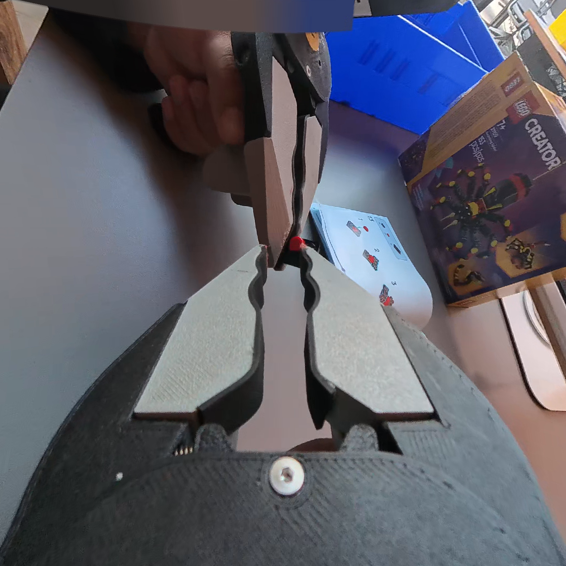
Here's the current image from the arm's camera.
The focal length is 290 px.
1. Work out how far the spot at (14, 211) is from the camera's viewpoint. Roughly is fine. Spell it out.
six inches
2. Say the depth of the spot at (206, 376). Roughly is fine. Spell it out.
three inches
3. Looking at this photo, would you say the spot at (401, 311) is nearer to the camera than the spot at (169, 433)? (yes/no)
no
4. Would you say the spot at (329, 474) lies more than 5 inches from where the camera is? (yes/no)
no
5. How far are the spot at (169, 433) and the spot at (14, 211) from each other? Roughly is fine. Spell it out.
seven inches
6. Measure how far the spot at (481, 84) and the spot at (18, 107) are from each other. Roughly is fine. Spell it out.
fifteen inches
